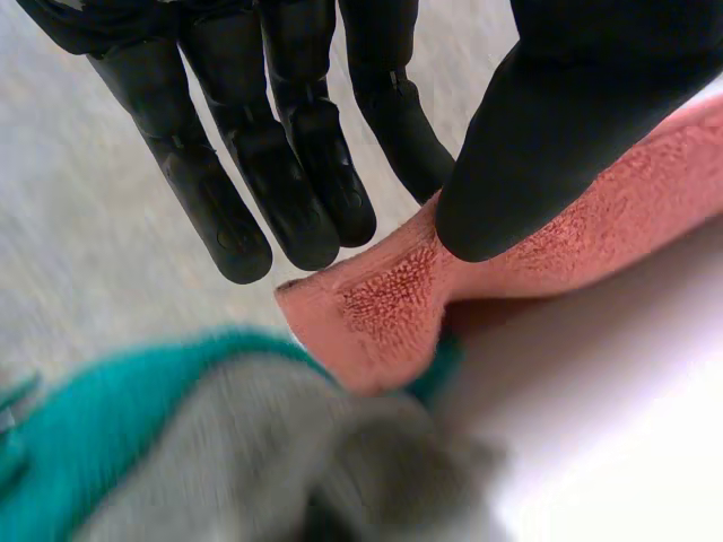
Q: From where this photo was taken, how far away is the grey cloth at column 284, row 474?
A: approx. 6.2 inches
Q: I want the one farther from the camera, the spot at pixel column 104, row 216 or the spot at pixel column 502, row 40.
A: the spot at pixel column 502, row 40
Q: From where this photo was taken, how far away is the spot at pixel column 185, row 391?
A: approx. 7.0 inches
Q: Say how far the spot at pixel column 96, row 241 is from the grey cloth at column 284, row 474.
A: approx. 19.2 inches
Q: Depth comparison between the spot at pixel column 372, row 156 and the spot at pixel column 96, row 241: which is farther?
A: the spot at pixel column 372, row 156
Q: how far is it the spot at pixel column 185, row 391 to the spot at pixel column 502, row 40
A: approx. 26.9 inches
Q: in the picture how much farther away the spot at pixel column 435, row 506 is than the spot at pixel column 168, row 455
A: approx. 2.0 inches
